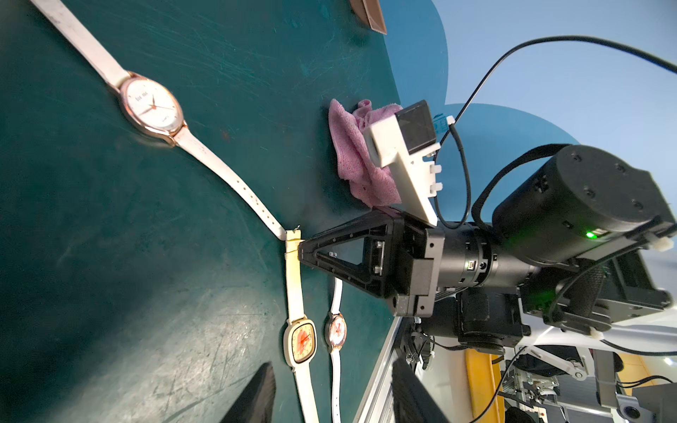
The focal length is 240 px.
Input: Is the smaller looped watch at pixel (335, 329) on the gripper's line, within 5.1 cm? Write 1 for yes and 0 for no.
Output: 0
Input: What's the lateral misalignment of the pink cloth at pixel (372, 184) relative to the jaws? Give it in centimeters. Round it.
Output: 5 cm right.
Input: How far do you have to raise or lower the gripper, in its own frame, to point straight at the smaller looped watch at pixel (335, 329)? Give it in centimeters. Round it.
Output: 10 cm down.
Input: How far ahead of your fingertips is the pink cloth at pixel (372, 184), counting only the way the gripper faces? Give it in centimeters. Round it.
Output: 22 cm.
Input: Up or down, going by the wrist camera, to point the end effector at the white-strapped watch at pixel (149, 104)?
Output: Up.
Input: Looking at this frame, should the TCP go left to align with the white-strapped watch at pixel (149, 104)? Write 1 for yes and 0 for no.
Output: 1
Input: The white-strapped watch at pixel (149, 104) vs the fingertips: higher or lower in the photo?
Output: Higher.
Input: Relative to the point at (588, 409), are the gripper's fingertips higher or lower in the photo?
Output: Higher.
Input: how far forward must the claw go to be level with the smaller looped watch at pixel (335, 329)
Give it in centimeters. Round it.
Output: 11 cm.
